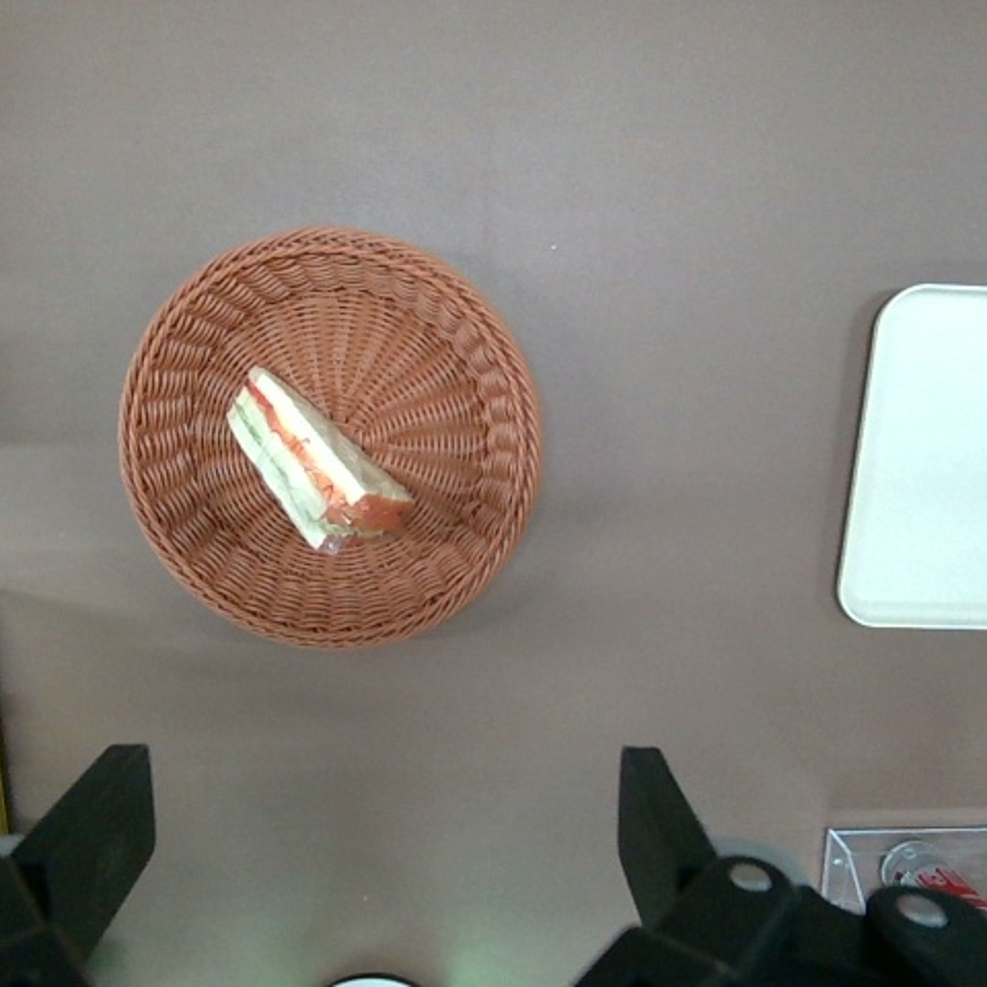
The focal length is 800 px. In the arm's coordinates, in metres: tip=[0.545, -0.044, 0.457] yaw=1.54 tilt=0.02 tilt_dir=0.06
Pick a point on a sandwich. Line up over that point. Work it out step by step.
Sandwich: at (315, 461)
Spot straight below the gripper: (431, 466)
Gap right in the image ≈ -0.072 m
Gap up in the image ≈ 0.016 m
Image right, in the arm's axes = (cos(yaw), sin(yaw)) = (cos(1.54), sin(1.54)) = (0.031, 1.000)
Image up, in the arm's axes = (-sin(yaw), cos(yaw)) = (-1.000, 0.031)
Move = gap right × image right + gap up × image up = -0.072 × (0.031, 1.000) + 0.016 × (-1.000, 0.031) = (-0.018, -0.072) m
Goal = tip + move = (0.545, -0.044) + (-0.018, -0.072) = (0.527, -0.116) m
Distance to move = √((-0.018)² + (-0.072)²) = 0.074 m
Lined up already (within 0.02 m)? 0.074 ≥ 0.02, so no
